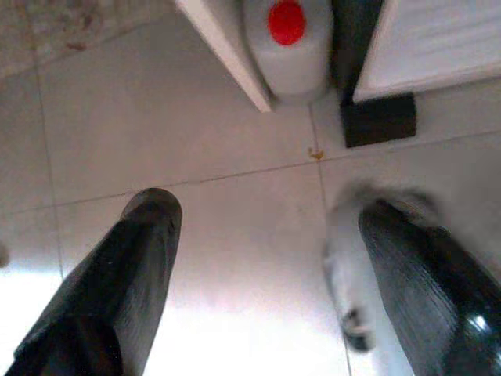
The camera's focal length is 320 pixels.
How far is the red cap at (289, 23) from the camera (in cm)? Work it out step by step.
True size ≈ 3.9 cm
Edges: (268, 23), (305, 23)
Size in the image = 305 - 268 = 37 px
Depth = focal length × true size / size in the image = 320 × 3.9 / 37 = 33.7 cm
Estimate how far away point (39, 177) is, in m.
0.722
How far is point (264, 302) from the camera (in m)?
0.586
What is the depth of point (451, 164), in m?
0.511
